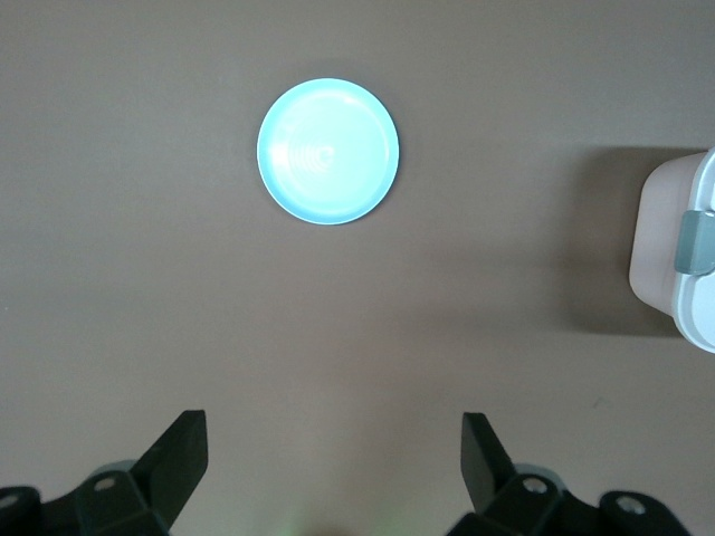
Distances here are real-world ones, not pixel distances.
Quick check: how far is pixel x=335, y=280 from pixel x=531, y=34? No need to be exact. about 41 centimetres
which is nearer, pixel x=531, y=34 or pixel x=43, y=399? pixel x=531, y=34
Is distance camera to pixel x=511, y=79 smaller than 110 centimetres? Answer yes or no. yes
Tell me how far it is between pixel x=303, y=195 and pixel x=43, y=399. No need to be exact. about 51 centimetres
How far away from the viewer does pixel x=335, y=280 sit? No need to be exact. about 61 centimetres
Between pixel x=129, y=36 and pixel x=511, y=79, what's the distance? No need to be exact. about 50 centimetres
